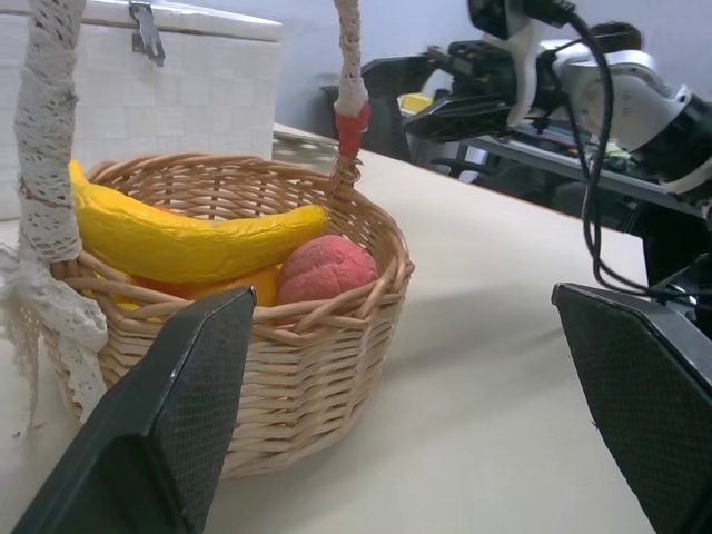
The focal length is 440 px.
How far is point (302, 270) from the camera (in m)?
0.234
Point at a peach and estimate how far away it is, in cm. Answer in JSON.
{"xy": [327, 269], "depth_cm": 22.6}
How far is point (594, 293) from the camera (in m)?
0.088
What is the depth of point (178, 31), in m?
0.409
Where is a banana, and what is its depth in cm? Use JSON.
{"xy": [189, 238], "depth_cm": 21.4}
